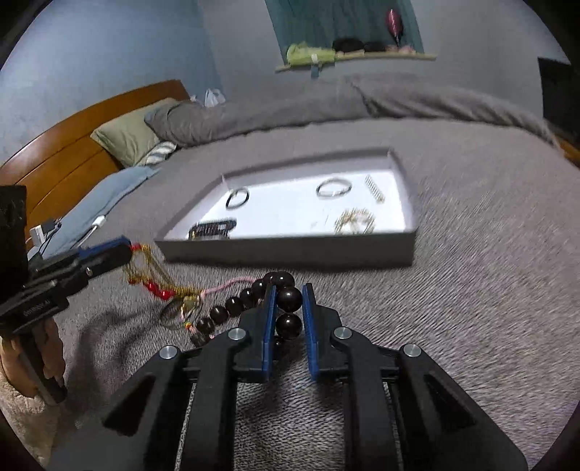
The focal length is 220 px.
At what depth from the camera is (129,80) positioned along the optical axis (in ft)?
3.291

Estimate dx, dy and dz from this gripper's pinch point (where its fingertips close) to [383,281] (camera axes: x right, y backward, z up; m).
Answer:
(0.070, -0.022, 0.004)

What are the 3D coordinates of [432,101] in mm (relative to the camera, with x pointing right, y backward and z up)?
(448, -482, 417)

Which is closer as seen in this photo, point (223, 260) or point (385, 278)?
point (385, 278)

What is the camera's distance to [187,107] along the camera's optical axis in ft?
3.388

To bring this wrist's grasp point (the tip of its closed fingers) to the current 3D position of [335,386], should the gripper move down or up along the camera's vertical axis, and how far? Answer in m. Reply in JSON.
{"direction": "down", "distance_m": 0.045}

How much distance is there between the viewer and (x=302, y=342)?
13.1cm

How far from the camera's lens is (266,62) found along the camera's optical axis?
176.5 cm

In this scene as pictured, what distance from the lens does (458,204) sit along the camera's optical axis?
19.1 cm

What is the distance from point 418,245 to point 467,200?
0.108m

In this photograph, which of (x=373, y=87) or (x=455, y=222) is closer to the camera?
(x=455, y=222)

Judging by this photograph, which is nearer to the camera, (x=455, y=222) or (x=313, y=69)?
(x=455, y=222)

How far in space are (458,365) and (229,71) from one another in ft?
8.890

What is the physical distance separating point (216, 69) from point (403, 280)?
2.679m

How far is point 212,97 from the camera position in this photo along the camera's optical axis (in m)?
1.769

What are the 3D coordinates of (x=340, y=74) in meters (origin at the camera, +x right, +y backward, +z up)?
(0.523, -1.698, 1.577)

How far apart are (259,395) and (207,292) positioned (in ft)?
0.376

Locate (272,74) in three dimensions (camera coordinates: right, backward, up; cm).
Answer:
(-15.4, -184.5, 167.5)

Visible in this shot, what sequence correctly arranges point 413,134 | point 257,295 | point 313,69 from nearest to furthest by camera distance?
point 257,295, point 413,134, point 313,69

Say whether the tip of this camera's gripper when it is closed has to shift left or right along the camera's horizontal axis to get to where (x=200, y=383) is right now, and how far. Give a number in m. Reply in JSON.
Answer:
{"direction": "left", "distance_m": 0.027}

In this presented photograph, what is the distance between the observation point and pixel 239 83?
6.456ft

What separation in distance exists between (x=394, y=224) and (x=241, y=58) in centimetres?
251.9

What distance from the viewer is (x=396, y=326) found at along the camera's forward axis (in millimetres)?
119

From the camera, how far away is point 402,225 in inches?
7.56

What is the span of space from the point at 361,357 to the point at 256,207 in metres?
0.266

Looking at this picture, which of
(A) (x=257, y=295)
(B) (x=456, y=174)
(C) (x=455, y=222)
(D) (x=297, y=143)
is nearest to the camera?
(A) (x=257, y=295)

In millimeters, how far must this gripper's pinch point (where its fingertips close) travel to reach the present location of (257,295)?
30
